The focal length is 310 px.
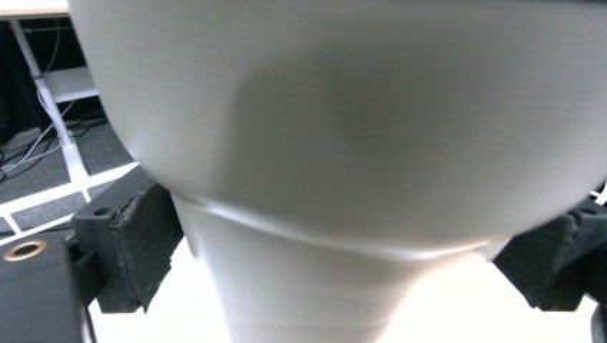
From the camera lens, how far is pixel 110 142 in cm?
169.5

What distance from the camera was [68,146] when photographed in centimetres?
148.7

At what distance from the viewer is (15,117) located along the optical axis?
1571 millimetres

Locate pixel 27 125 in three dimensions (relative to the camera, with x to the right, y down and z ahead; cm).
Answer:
(-145.1, -24.3, 162.6)

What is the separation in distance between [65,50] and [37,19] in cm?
17.5

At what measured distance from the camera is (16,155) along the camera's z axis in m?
1.51

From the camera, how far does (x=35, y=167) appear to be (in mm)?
1458

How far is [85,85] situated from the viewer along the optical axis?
1.59 metres

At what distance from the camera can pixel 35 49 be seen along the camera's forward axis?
1.39 metres

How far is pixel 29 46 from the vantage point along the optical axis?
1.33 m

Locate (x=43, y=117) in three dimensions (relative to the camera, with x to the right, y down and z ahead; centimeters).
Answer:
(-134.2, -27.6, 159.6)
